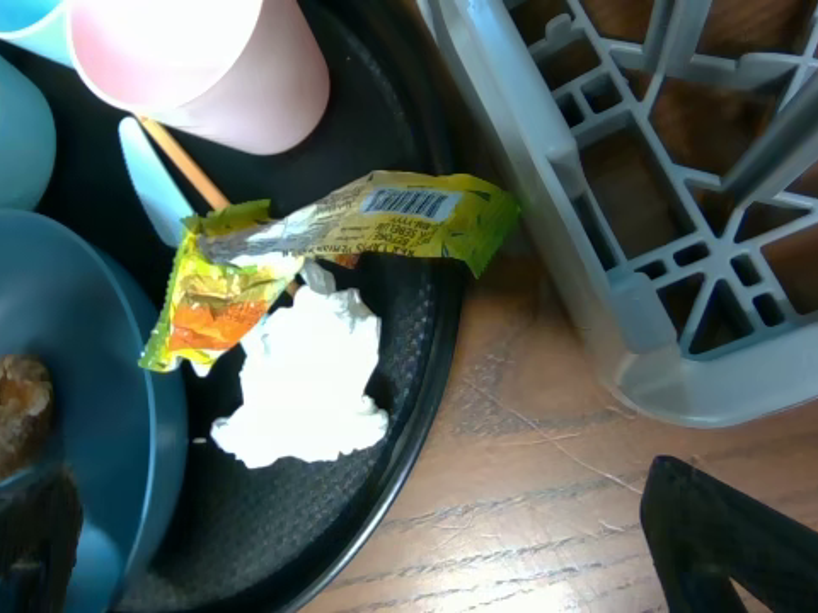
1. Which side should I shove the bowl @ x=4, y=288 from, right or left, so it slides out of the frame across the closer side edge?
right
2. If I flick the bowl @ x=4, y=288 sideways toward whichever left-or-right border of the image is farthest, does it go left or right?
right
